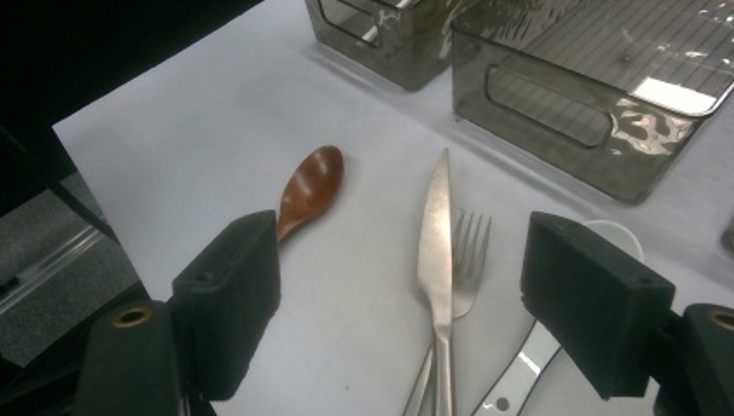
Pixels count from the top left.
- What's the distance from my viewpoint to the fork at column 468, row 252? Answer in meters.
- Its depth is about 0.240 meters.
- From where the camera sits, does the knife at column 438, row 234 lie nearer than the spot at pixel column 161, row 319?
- No.
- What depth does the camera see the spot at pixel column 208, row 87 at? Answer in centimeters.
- About 39.3 centimeters.
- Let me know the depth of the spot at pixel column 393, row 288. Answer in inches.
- It's roughly 9.3 inches from the lens.
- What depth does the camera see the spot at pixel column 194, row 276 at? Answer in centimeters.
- 6.8 centimeters or so.
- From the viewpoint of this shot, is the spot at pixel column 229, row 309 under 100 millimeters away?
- Yes.
